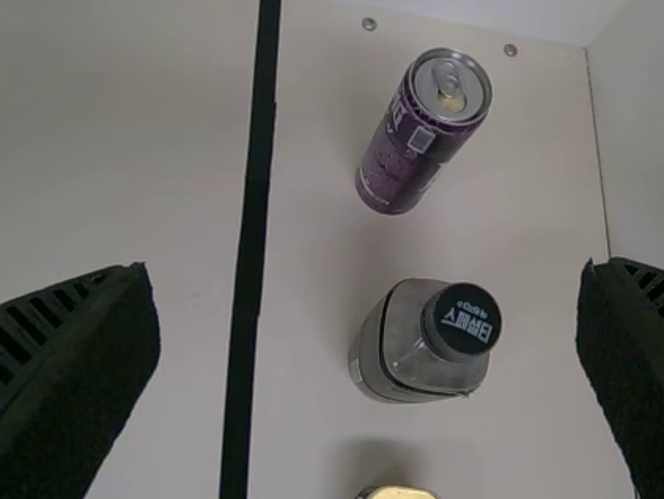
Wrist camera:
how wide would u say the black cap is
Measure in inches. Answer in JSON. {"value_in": 1.6}
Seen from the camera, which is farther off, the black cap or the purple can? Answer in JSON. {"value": "purple can"}
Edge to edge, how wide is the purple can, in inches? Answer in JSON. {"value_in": 2.0}
